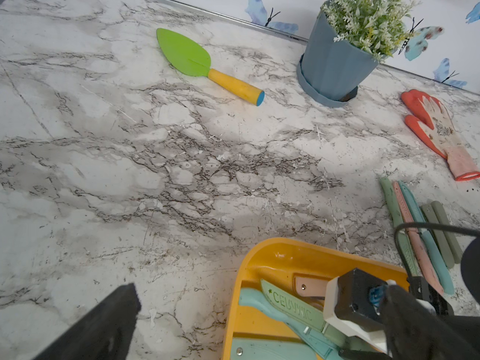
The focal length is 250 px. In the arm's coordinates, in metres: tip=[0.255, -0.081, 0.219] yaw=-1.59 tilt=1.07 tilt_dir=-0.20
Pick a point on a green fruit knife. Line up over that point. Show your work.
Green fruit knife: at (296, 307)
Spot straight below the gripper: (193, 316)
Gap right in the picture ≈ 0.109 m
Gap up in the picture ≈ 0.007 m
Picture right, in the arm's axes = (cos(yaw), sin(yaw)) = (cos(-1.59), sin(-1.59)) = (-0.019, -1.000)
Picture up, in the arm's axes = (-sin(yaw), cos(yaw)) = (1.000, -0.019)
Move = gap right × picture right + gap up × picture up = 0.109 × (-0.019, -1.000) + 0.007 × (1.000, -0.019) = (0.005, -0.109) m
Target = tip + move = (0.255, -0.081) + (0.005, -0.109) = (0.260, -0.190) m
Distance to move = √(0.005² + (-0.109)²) = 0.109 m
Lined up already (within 0.02 m)? 0.109 ≥ 0.02, so no
